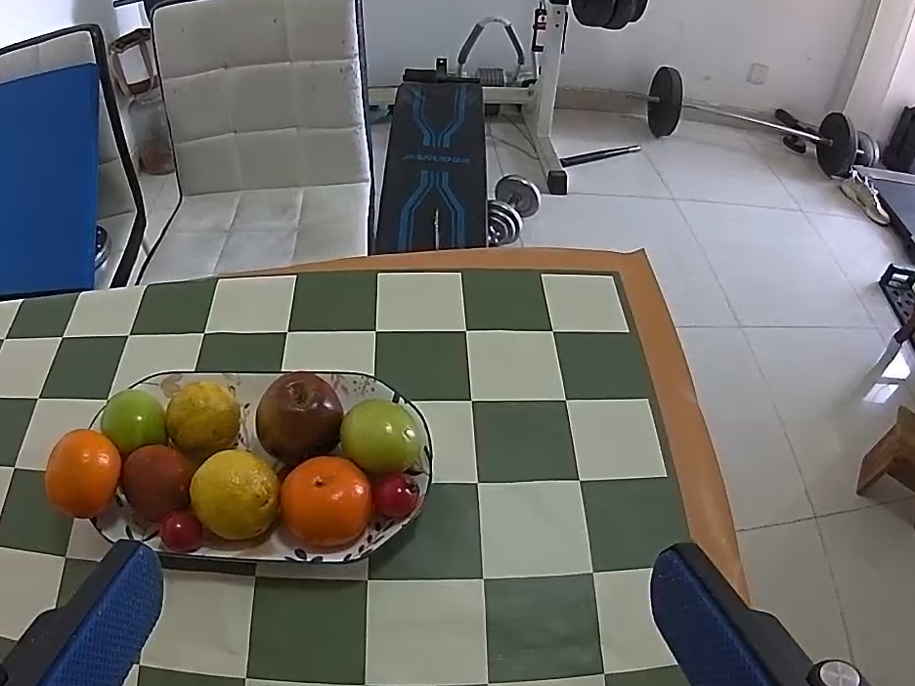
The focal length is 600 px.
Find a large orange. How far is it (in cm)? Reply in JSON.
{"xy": [324, 497], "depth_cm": 37.5}
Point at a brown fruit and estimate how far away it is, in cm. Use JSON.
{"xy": [155, 476], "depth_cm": 38.0}
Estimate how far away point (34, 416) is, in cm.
47.6
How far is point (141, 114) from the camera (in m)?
1.834
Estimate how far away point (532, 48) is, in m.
1.794
